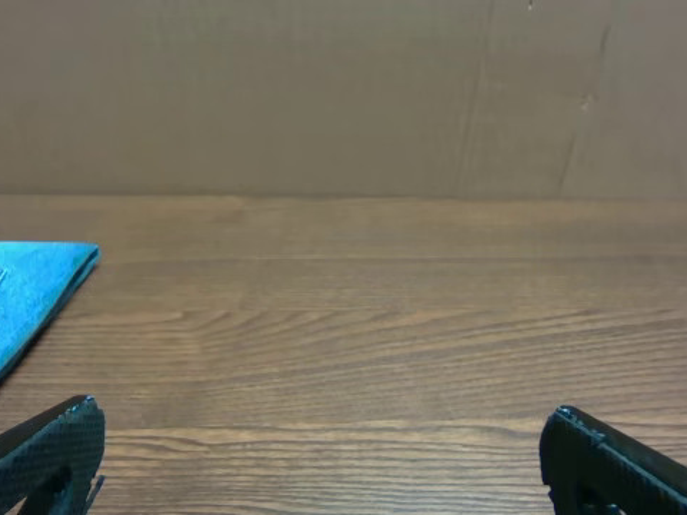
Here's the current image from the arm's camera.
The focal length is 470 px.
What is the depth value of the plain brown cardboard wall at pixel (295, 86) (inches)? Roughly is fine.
22
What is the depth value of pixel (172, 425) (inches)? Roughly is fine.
11
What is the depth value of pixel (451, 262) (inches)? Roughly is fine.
19
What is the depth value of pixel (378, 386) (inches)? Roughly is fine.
13
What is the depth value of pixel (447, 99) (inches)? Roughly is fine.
22
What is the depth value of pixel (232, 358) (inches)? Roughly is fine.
14
